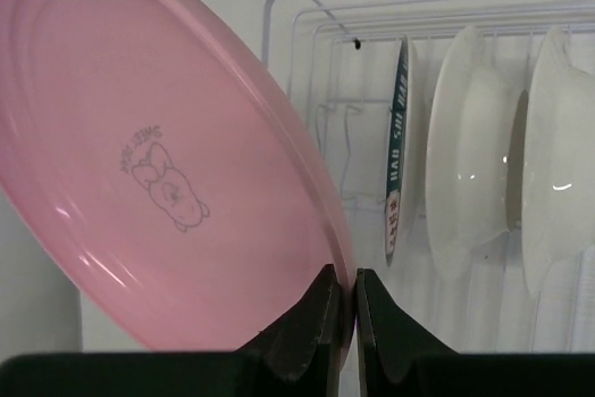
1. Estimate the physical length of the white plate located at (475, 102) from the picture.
I'd say 163 millimeters.
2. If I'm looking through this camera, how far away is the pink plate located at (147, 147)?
Around 175 millimeters.
